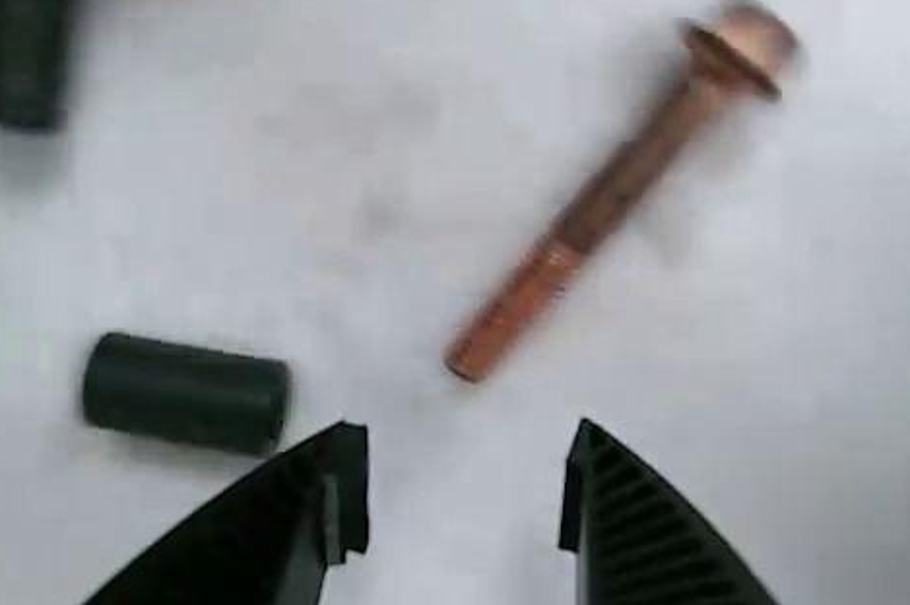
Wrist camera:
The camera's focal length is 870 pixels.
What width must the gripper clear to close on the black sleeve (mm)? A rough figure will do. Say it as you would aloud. eighteen millimetres
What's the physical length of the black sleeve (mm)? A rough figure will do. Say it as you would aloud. thirty-seven millimetres
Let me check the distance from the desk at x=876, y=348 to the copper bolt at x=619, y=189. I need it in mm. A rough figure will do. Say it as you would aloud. fifty-three millimetres
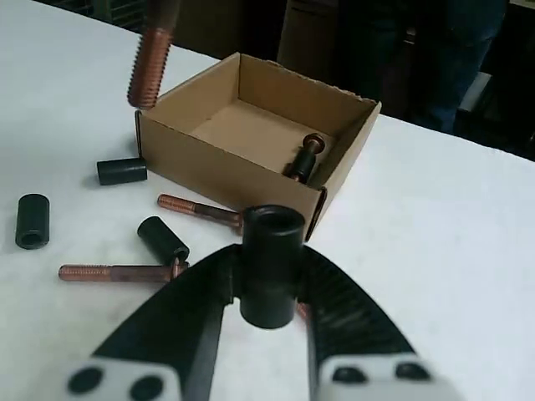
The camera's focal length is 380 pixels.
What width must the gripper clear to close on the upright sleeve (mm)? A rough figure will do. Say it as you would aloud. eighteen millimetres
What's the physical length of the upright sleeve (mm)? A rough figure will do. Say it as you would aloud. forty-four millimetres
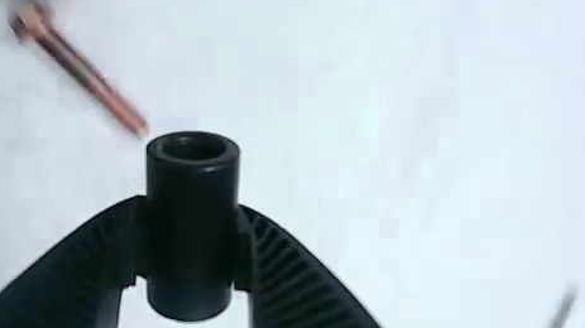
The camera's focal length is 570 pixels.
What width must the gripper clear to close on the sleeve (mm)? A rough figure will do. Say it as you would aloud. twenty-two millimetres
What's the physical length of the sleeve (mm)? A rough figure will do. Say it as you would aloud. forty-four millimetres
